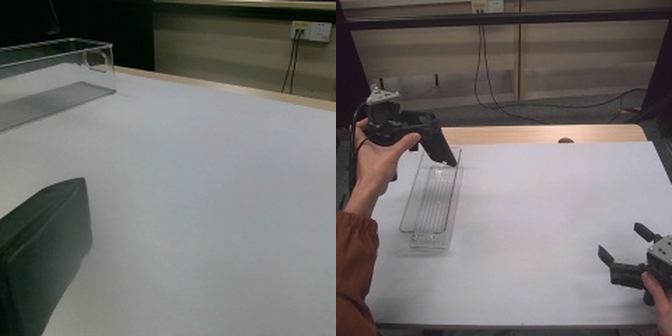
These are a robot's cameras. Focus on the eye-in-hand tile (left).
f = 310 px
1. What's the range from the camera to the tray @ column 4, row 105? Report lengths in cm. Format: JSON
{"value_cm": 38.1}
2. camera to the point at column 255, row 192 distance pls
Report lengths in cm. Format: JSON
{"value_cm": 25.2}
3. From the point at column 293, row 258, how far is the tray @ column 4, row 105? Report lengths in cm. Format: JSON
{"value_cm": 35.5}
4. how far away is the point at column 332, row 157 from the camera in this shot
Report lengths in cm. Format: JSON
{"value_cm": 28.8}
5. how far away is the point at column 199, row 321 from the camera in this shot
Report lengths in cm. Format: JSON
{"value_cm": 16.2}
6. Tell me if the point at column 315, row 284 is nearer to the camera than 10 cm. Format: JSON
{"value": false}
